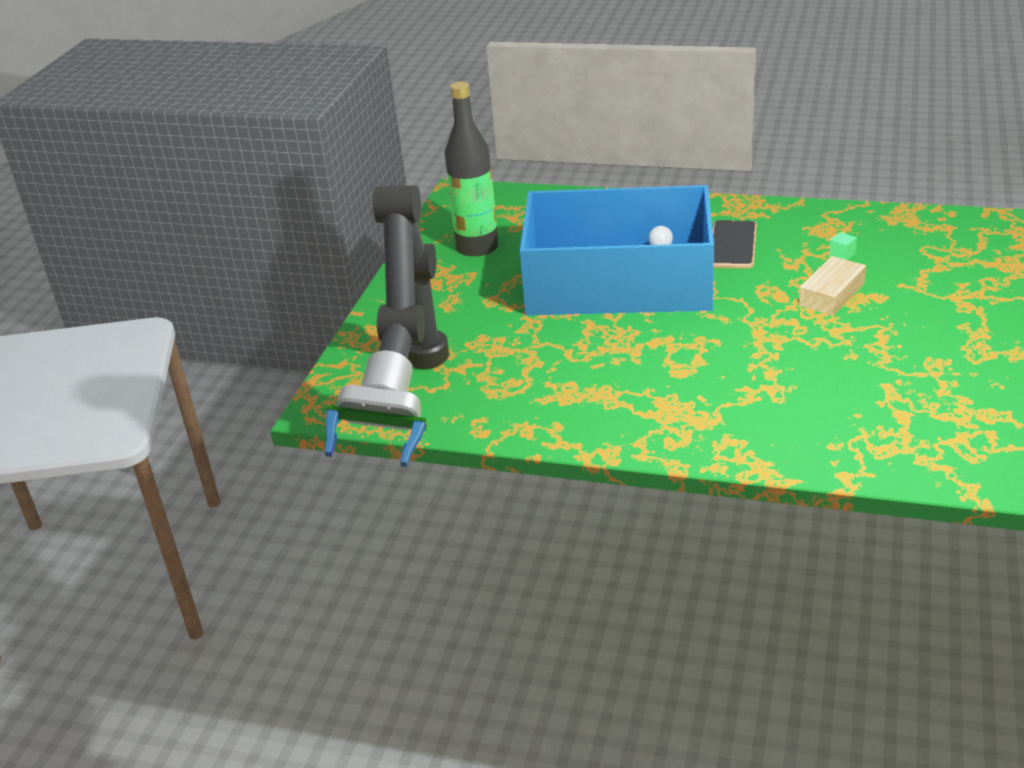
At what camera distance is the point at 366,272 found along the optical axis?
9.720 feet

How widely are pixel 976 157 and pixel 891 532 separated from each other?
5.532ft

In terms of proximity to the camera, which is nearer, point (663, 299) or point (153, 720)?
point (663, 299)

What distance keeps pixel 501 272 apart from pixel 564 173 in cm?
174.0

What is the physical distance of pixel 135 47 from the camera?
10.096 ft

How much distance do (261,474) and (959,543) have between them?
1.452 meters

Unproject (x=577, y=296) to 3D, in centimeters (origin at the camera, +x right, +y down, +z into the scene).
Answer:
(10.5, -14.0, 201.0)

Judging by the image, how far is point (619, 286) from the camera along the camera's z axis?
1.993 m

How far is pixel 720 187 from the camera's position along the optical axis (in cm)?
367.4

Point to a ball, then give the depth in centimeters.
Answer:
(660, 236), 208.3 centimeters

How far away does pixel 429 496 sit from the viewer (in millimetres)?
2654

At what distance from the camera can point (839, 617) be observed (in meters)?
2.289

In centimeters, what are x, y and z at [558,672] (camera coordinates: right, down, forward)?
(8.3, 51.2, 223.6)

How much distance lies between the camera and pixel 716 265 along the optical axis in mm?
2108

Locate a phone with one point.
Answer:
[734, 243]

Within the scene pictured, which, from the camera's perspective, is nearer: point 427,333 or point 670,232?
point 427,333

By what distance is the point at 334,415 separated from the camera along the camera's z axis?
1.641 m

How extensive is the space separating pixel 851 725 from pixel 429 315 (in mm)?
981

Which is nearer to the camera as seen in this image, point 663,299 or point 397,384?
point 397,384
